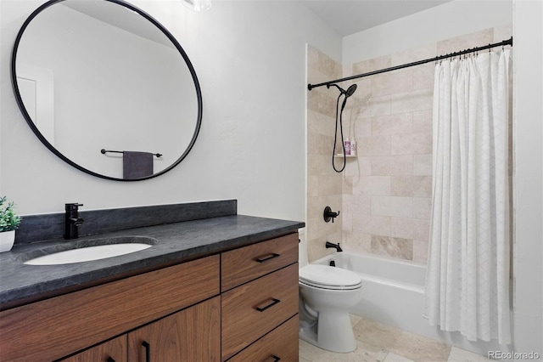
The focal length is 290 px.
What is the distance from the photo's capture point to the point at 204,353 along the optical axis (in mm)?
988

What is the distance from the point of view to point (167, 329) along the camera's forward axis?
0.89 meters

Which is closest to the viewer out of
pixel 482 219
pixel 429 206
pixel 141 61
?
pixel 141 61

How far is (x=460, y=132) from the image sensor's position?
2.02 meters

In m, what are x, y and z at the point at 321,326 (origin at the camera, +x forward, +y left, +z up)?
(2.01, -0.34, -0.99)

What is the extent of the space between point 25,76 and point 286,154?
62.8 inches

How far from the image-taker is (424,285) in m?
2.33

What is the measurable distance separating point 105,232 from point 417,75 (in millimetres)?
2650

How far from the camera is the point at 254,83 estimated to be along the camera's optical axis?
2008 mm

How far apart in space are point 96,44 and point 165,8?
0.43 meters

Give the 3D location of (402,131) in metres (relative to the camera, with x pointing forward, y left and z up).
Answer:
(2.67, -1.19, 0.45)

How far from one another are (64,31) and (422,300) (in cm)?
261

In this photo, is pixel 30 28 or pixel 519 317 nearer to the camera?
pixel 30 28

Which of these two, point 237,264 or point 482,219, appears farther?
point 482,219

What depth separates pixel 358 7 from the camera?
2.52m

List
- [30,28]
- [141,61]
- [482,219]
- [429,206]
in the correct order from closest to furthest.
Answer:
[30,28]
[141,61]
[482,219]
[429,206]

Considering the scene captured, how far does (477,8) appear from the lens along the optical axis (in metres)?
2.33

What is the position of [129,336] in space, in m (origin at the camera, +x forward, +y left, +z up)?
(0.80, 0.39, -0.42)

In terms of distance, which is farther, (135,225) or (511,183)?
(511,183)

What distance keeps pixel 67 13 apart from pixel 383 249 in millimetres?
2791

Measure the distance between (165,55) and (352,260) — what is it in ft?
7.68

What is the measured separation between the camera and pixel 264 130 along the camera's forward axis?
2.09 metres

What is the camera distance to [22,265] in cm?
79
